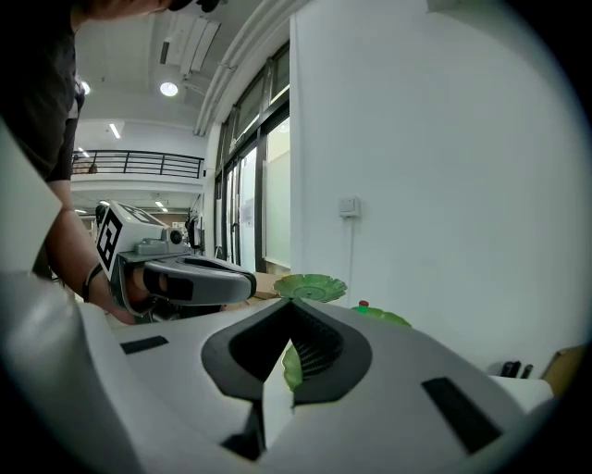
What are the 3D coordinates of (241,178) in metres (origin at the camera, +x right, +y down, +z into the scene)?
(-0.892, -0.948, 2.258)

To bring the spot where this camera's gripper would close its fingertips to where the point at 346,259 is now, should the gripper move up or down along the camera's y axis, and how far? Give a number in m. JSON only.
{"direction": "down", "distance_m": 0.071}

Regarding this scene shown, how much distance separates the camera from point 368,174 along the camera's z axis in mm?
519

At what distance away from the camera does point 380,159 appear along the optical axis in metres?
0.47

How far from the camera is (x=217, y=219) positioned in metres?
3.58

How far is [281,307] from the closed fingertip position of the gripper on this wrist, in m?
0.01

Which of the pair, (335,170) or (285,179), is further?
(285,179)

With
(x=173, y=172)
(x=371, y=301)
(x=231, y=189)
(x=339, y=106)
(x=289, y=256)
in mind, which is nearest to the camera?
(x=371, y=301)

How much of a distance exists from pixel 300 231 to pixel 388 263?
1.578 feet

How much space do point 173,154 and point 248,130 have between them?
387.5 centimetres

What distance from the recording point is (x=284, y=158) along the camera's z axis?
4.747 feet

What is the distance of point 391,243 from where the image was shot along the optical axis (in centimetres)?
46.6

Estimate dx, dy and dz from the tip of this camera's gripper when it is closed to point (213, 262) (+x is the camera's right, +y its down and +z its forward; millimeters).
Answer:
(-85, -19, 39)

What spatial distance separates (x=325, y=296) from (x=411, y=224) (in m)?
0.41

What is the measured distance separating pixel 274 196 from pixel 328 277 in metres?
1.38

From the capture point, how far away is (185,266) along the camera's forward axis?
0.365 feet

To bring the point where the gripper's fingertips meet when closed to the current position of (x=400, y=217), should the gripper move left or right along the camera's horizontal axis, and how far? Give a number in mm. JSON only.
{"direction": "right", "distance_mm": 402}

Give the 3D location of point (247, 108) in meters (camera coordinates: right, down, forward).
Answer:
(-1.022, -2.771, 2.425)

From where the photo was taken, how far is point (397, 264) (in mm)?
450

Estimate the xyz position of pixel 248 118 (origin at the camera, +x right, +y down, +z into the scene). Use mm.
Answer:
(-934, -2390, 2351)

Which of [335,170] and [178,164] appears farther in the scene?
[178,164]

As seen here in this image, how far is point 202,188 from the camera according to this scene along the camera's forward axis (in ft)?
13.32

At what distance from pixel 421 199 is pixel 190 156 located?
590.0 cm

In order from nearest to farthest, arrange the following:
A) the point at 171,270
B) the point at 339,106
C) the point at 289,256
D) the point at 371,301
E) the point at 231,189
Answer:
the point at 171,270, the point at 371,301, the point at 339,106, the point at 289,256, the point at 231,189

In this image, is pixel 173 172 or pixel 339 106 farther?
pixel 173 172

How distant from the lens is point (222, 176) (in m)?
2.96

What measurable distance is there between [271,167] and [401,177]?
1.52m
